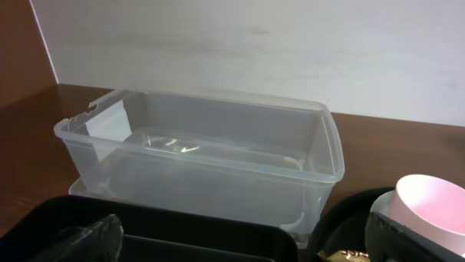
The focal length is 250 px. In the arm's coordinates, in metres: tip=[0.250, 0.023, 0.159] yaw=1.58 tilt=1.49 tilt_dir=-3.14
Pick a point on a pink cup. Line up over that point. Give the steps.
Pink cup: pixel (435, 207)
Spot straight below the gripper: below the image
Offset right in the image ≈ 0.215 m
Offset up in the image ≈ 0.128 m
Image right, in the arm's axes = (cos(yaw), sin(yaw)) = (cos(1.58), sin(1.58)) = (-0.009, 1.000)
Image up, in the arm's axes = (-sin(yaw), cos(yaw)) = (-1.000, -0.009)
Move = offset right * image right + offset up * image up = 0.215 * (-0.009, 1.000) + 0.128 * (-1.000, -0.009) = (-0.130, 0.214) m
Goal = tip + move = (0.250, 0.023) + (-0.130, 0.214) = (0.120, 0.237) m
Length of the move = sqrt((-0.130)^2 + 0.214^2) = 0.250 m
Lined up already (within 0.02 m)? 0.250 >= 0.02, so no
